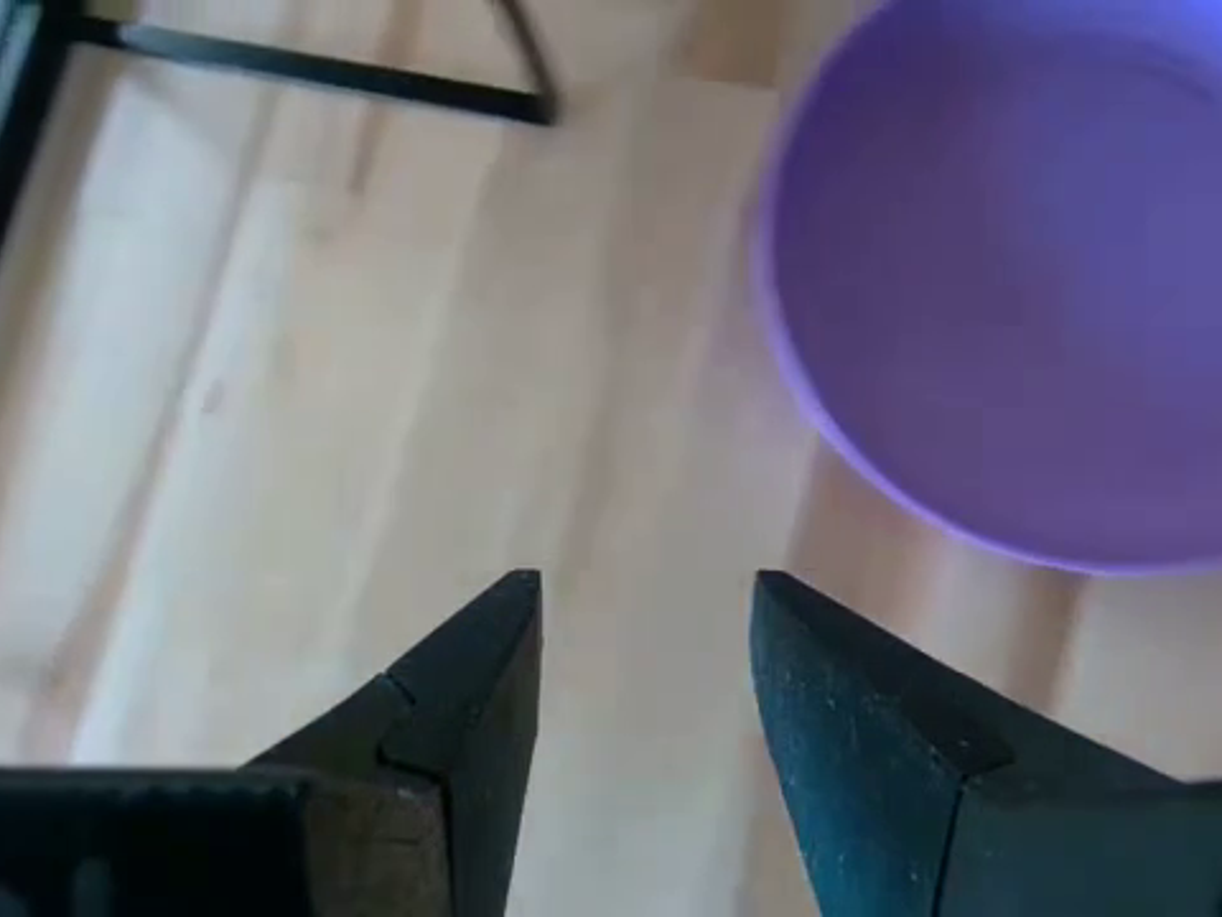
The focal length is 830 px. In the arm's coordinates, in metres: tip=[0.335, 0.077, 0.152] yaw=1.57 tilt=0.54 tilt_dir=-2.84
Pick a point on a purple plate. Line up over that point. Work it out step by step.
Purple plate: at (1075, 230)
Spot straight below the gripper: (703, 605)
Offset right in the picture ≈ 0.122 m
Offset up in the picture ≈ 0.117 m
Picture right, in the arm's axes = (cos(yaw), sin(yaw)) = (cos(1.57), sin(1.57)) = (0.001, 1.000)
Picture up, in the arm's axes = (-sin(yaw), cos(yaw)) = (-1.000, 0.001)
Move = offset right * picture right + offset up * picture up = 0.122 * (0.001, 1.000) + 0.117 * (-1.000, 0.001) = (-0.117, 0.122) m
Goal = tip + move = (0.335, 0.077) + (-0.117, 0.122) = (0.218, 0.199) m
Distance to move = sqrt((-0.117)^2 + 0.122^2) = 0.169 m
Lined up before moving (within 0.02 m)? 0.169 >= 0.02, so no
